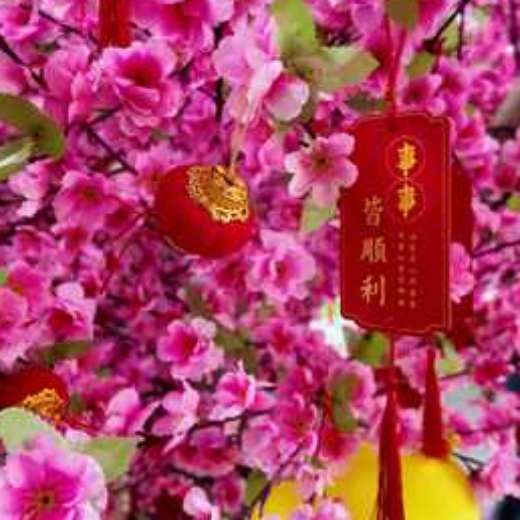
[request] I'd like to know the width of the red tassel at pixel (434, 414). Use inches.
[reply] 0.3 inches
[request] i need the depth for the red lantern ornament at pixel (204, 210)
A) 26.8 inches B) 5.1 inches C) 15.4 inches D) 8.9 inches
[reply] C
[request] Measure the width of the red lantern ornament at pixel (204, 210) from the image.
A) 2.4 inches B) 1.1 inches C) 1.6 inches
[reply] C
[request] how far away is the green leaf at pixel (23, 119) from the camera in this shot
A) 15.9 inches B) 10.5 inches C) 6.9 inches
[reply] A
[request] Judging by the image, how wide do you think the red hanging decoration with gold pattern at pixel (398, 226) is?
A) 2.9 inches B) 1.9 inches C) 1.2 inches D) 4.5 inches
[reply] B
[request] Actual length of the red hanging decoration with gold pattern at pixel (398, 226), please.
A) 7.5 inches B) 30.2 inches C) 3.8 inches D) 15.1 inches
[reply] C
